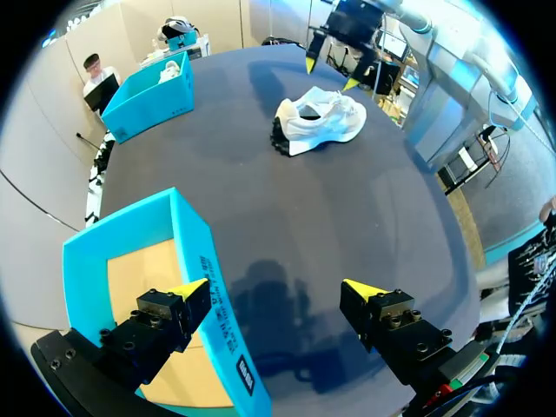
Is it point (413, 150) or point (347, 311) that's farther from the camera? -> Point (413, 150) is the farther one.
Point (327, 161) from point (347, 311), distance? -> Around 36.1 cm, point to point.
I'm checking: point (212, 201) further than 30 cm from the camera? Yes or no? -> Yes
Between point (148, 94) and point (212, 201), how far is it? -> Approximately 39.9 cm.
Distance from point (364, 102) to point (413, 150)? -> approx 24.9 cm
Can you tell me whether point (327, 161) or point (364, 102) is closer to the camera? -> Point (327, 161).
Distance of point (188, 157) from the lens? -> 40.0 cm, roughly.
